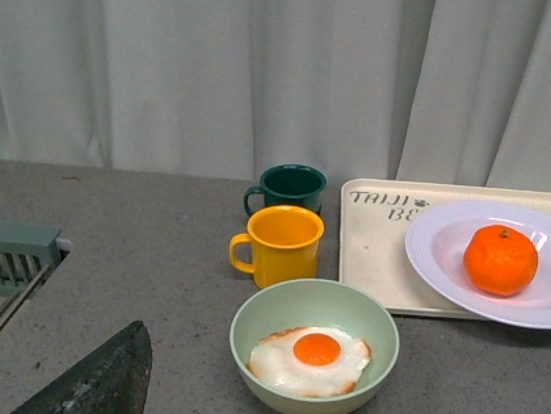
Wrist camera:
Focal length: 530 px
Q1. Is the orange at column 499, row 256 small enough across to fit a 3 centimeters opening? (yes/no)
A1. no

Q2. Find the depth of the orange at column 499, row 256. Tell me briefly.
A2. The orange at column 499, row 256 sits 53 centimeters from the camera.

